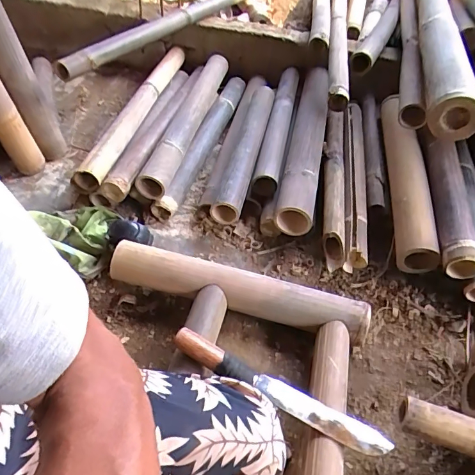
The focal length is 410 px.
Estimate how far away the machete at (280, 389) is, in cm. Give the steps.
Edges: (175, 338), (389, 452)
True span ≈ 36.2 cm
Span in the image = √((389 − 175)² + (452 − 338)²) = 242 px
Depth = focal length × true span ÷ span in the image = 410 × 36.2 ÷ 242 = 61.3 cm
